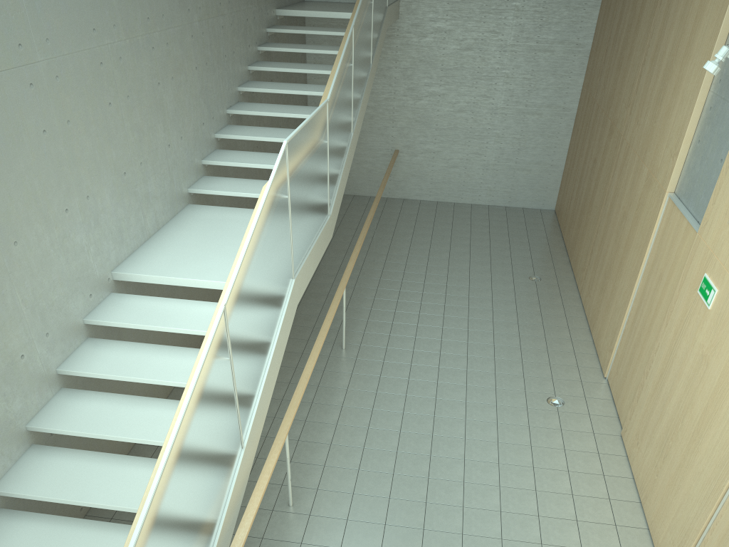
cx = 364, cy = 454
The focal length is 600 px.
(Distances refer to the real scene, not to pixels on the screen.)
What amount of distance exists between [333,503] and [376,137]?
8.51m

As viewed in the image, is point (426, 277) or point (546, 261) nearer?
point (426, 277)

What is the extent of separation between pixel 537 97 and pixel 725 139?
672 cm

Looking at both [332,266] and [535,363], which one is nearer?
[535,363]

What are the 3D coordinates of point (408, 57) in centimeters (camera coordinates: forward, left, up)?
(1020, -74, 669)

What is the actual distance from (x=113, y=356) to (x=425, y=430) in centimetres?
297

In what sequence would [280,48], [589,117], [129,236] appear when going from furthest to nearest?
1. [589,117]
2. [280,48]
3. [129,236]

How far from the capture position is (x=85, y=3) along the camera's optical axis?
4293 millimetres

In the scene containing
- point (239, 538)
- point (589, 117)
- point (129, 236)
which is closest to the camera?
point (239, 538)

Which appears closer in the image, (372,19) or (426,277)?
(372,19)

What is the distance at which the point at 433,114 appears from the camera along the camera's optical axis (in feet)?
35.0

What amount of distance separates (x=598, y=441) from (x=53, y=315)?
4.94m

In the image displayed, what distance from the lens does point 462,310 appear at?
8.13 m

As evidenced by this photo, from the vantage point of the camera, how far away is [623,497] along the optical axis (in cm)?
541

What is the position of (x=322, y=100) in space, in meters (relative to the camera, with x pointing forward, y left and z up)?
(5.85, 0.40, 3.43)

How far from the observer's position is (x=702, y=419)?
171 inches

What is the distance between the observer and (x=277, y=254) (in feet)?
14.2

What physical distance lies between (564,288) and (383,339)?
3.12 meters

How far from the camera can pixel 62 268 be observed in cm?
438

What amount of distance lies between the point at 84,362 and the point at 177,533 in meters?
2.14

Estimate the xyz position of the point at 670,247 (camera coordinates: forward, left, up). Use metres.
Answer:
(5.42, -2.75, 1.85)

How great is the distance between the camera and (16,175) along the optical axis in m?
3.81

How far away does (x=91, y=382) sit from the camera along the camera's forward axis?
16.2 feet
